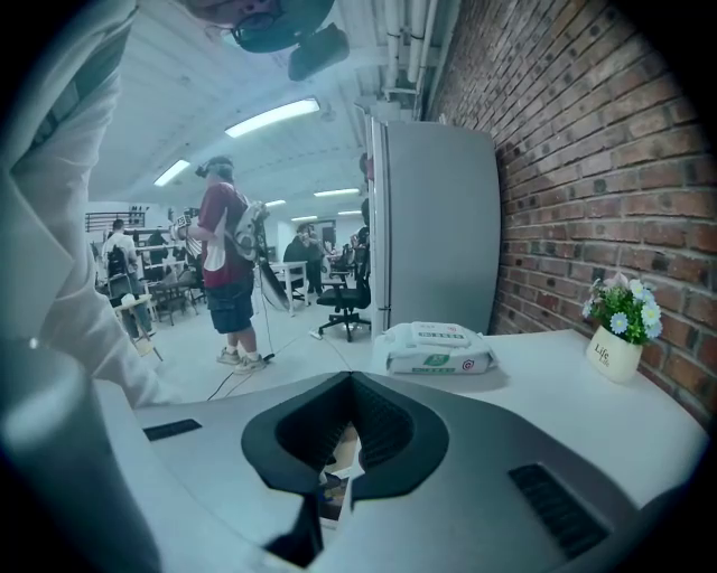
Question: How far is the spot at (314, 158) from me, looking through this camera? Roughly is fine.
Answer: 2.6 m, roughly.

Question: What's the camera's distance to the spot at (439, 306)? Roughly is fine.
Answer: It's roughly 0.7 m from the lens.

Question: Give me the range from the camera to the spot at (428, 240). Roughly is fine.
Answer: Its depth is about 0.6 m.

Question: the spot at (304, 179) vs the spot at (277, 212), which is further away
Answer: Farther: the spot at (277, 212)

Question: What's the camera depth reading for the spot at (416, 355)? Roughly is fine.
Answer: 0.2 m from the camera.

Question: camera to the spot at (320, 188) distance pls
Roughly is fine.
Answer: I'd say 3.4 m.

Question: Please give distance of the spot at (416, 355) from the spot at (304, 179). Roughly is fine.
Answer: Just about 4.1 m.

